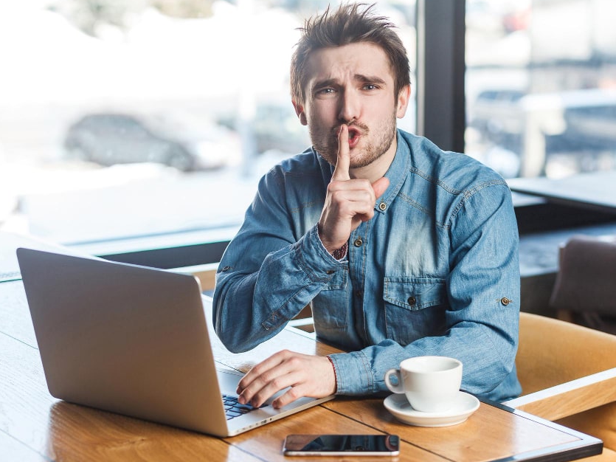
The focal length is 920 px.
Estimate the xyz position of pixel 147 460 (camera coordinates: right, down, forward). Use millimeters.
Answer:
(-212, 302, 1222)

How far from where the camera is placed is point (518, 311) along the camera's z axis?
1.65 m

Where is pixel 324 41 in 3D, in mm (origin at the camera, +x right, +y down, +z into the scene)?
(31, -365, 1786)

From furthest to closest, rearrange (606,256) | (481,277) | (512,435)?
1. (606,256)
2. (481,277)
3. (512,435)

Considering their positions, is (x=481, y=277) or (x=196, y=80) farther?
(x=196, y=80)

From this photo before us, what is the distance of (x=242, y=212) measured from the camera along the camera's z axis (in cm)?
320

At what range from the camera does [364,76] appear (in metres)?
1.75

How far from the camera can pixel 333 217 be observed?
1.50m

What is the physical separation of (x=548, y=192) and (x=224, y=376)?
1.77 m

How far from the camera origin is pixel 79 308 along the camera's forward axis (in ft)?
4.42

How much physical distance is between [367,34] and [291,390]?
0.75 metres

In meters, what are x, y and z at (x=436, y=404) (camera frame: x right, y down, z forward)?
(0.18, 0.24, 1.30)

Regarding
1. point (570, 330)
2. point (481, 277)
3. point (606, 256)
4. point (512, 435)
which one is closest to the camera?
point (512, 435)

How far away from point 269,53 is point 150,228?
0.70 meters

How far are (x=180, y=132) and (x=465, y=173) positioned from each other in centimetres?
137

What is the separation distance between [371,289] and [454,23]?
5.94ft

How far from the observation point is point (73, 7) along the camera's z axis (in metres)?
2.74

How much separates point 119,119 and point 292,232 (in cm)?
117

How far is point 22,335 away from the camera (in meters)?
1.80

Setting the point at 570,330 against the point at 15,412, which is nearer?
the point at 15,412

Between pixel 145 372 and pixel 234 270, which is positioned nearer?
pixel 145 372

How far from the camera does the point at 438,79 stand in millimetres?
3371

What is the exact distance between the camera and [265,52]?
3056mm
